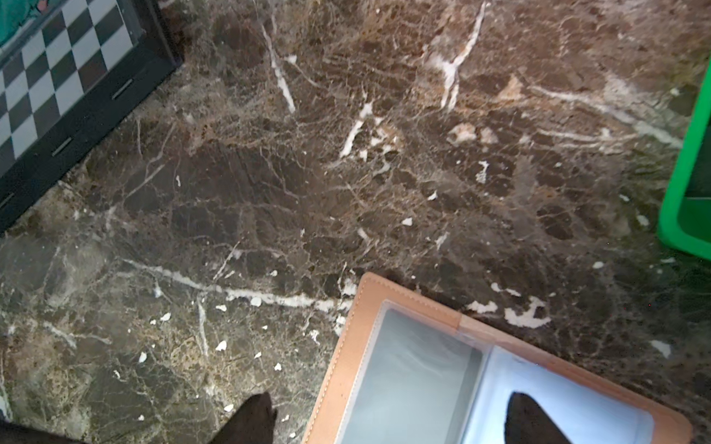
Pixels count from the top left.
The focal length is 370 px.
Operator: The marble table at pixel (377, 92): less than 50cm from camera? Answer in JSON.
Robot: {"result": true}
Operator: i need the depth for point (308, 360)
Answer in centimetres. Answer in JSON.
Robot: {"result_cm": 23}
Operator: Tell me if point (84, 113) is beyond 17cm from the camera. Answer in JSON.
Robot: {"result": true}
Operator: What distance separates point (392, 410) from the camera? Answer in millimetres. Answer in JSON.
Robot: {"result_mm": 193}
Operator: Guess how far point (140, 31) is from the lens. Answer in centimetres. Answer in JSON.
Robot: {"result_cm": 29}
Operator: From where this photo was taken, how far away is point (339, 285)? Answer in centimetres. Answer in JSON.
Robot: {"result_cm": 23}
